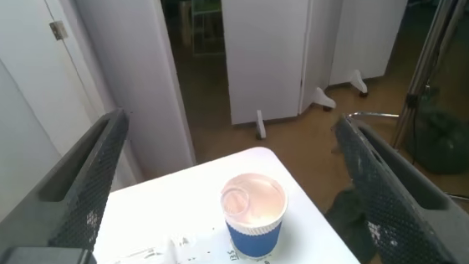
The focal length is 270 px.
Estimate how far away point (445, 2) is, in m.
0.65
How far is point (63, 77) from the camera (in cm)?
78.2
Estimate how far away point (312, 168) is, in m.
1.34
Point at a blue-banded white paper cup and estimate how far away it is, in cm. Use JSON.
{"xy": [254, 200], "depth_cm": 29.9}
